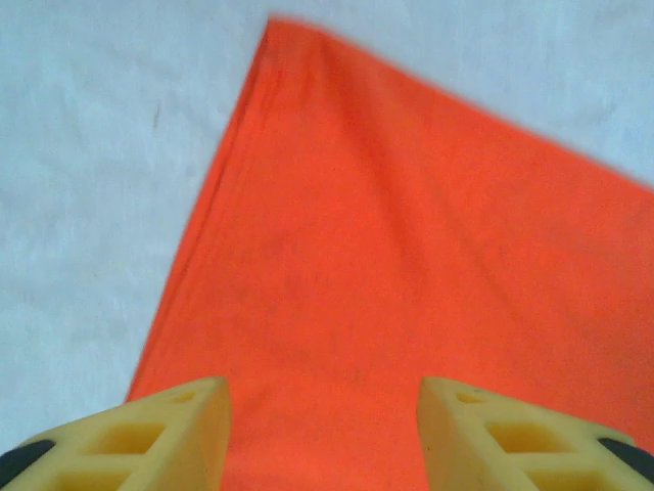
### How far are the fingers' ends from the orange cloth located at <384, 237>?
7.7 inches away.

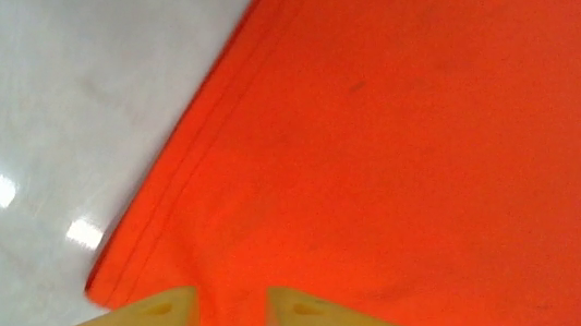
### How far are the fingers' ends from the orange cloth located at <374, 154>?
4.7 inches away.

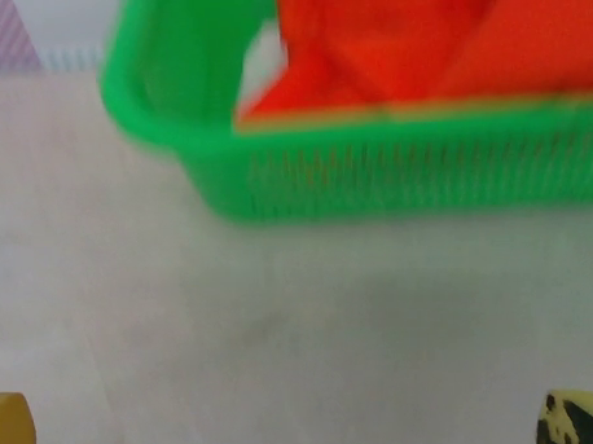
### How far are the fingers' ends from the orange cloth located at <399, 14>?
9.4 inches away.

